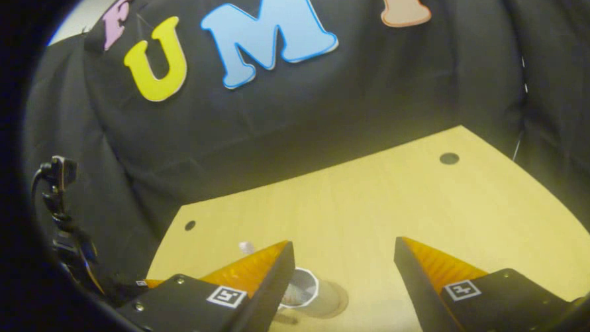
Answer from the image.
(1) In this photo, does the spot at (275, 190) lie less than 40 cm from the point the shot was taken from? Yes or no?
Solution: No.
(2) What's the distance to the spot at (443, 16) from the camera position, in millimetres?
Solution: 346 mm.
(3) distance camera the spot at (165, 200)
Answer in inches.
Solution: 34.4 in.
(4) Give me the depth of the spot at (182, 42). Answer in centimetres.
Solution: 48.9 cm.
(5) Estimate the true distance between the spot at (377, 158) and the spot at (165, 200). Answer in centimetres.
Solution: 94.6 cm.
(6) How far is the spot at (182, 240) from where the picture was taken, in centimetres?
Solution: 61.3 cm.
